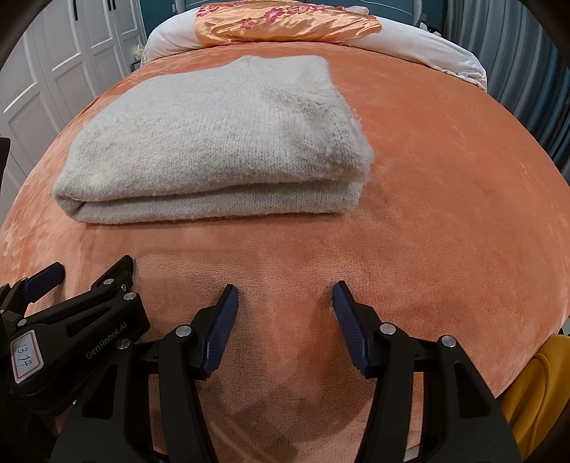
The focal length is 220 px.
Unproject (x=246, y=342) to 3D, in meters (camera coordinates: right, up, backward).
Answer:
(-0.019, -0.054, -0.101)

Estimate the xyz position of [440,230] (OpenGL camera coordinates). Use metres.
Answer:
(0.116, 0.003, -0.134)

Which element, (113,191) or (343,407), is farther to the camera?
(113,191)

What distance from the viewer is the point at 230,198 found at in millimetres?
127

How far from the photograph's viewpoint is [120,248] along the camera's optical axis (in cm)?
12.9

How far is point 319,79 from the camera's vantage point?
0.14 m

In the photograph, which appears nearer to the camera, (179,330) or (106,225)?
(179,330)

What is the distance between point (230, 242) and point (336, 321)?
76mm

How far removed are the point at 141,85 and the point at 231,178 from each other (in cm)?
18.6

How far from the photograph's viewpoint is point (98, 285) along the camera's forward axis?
3.37 inches

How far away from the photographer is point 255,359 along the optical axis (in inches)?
3.78

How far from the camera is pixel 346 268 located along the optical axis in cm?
12.2

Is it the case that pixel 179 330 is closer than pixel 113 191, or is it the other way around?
pixel 179 330

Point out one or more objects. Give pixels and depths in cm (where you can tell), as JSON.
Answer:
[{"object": "cream knitted sweater", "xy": [221, 142], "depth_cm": 10.5}, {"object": "orange plush blanket", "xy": [445, 213], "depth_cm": 14.3}, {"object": "orange floral satin cover", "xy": [285, 21]}, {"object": "yellow sleeve", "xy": [534, 391]}, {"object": "white pillow", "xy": [427, 46]}]

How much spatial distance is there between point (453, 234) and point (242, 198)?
155mm

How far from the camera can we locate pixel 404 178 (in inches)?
6.40

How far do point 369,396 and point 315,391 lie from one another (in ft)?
0.10

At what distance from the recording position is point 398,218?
0.460ft
